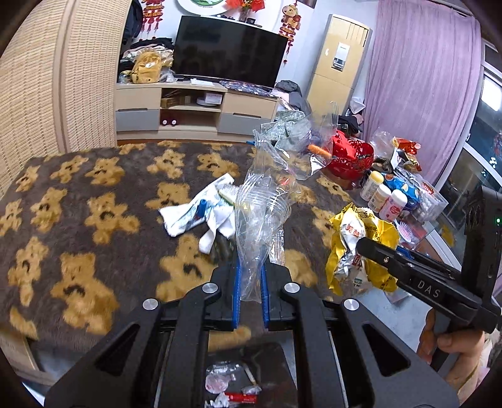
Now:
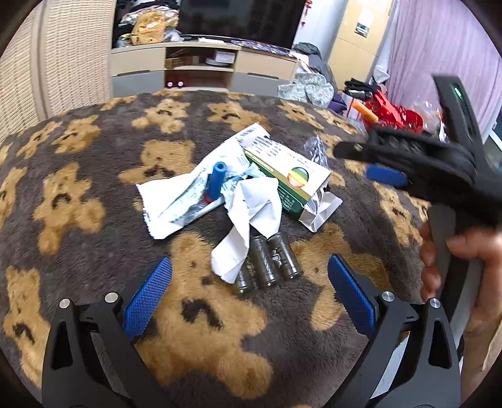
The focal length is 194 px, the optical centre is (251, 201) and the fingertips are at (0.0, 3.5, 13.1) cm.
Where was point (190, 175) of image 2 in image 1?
[188, 205]
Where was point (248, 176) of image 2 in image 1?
[219, 205]
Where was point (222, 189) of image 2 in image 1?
[205, 213]
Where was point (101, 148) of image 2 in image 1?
[129, 185]
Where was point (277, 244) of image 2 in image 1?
[232, 240]
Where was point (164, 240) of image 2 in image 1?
[175, 237]
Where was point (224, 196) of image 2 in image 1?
[206, 216]
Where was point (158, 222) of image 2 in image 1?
[172, 228]
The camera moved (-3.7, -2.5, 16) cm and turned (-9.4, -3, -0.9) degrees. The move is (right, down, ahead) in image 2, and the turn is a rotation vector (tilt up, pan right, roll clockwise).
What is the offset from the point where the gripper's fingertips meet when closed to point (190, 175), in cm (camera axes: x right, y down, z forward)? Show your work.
Match in image 1: (188, 205)
Lens distortion: small
With the camera's turn undone = (188, 205) rotated by (9.4, 3, 0.9) degrees = (199, 172)
Disparity in x = 199 - 190 = 9 px, too small to triangulate
Depth: about 16.8 cm
Right of the camera: about -5.5 cm
Down from the camera: about -2.4 cm
From the fingertips = (right, down, depth) - fingertips = (-5.5, -2.4, 16.8) - (0.0, 3.5, 13.1) = (-5.5, -5.9, 3.7) cm
Between the fingers? no
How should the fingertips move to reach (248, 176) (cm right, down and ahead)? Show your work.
Match in image 1: (219, 205)
Lens distortion: small
With the camera's turn undone = (219, 205) rotated by (9.4, 3, 0.9) degrees = (229, 173)
Disparity in x = 229 - 248 = -19 px
Pixels from centre = 229 - 251 = -22 px
Depth = (focal length * move right - pixels from centre * move ahead) / disparity = (194 * (-3.7) - (-22) * 16) / (-19) = (-717.8 - (-352)) / (-19) = -365.8 / (-19) = 19.3 cm
Right of the camera = (x - centre x) * depth / focal length = (248 - 251) * 19.3 / 194 = -0.3 cm
Down from the camera = (y - centre y) * depth / focal length = (176 - 201) * 19.3 / 194 = -2.5 cm
From the fingertips = (right, down, depth) - fingertips = (-0.3, -2.5, 19.3) - (0.0, 3.5, 13.1) = (-0.3, -6.0, 6.2) cm
Between the fingers? no
